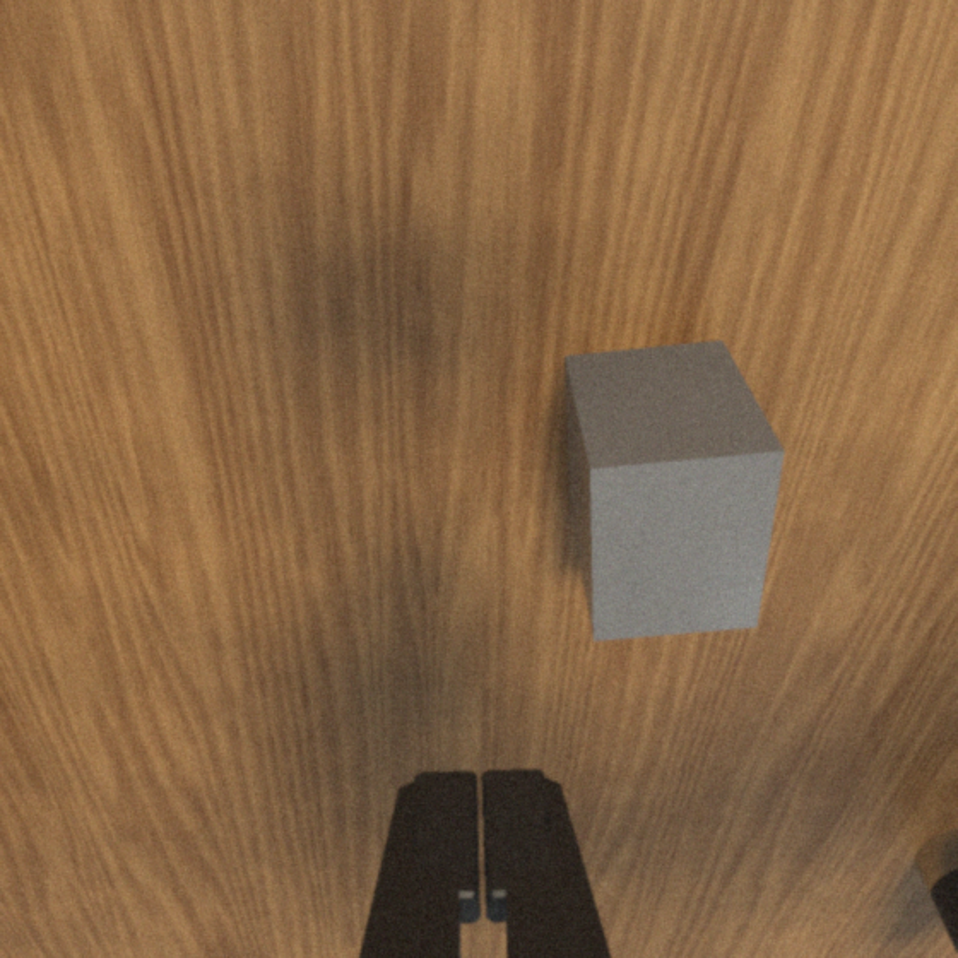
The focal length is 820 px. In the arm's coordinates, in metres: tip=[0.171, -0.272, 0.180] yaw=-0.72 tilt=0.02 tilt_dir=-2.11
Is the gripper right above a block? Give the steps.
Block: at (669, 490)
Where the gripper would land: (466, 353)
Offset right in the picture ≈ 0.042 m
Offset up in the picture ≈ -0.008 m
Picture right, in the arm's axes = (cos(yaw), sin(yaw)) = (cos(-0.72), sin(-0.72)) = (0.752, -0.659)
Picture up, in the arm's axes = (-sin(yaw), cos(yaw)) = (0.659, 0.752)
Move = offset right · picture right + offset up · picture up = 0.042 · (0.752, -0.659) + (-0.008) · (0.659, 0.752) = (0.026, -0.034) m
Goal = tip + move = (0.171, -0.272) + (0.026, -0.034) = (0.197, -0.306) m
Length of the move = √(0.026² + (-0.034)²) = 0.043 m
Lined up (within 0.02 m)? 0.043 ≥ 0.02, so no
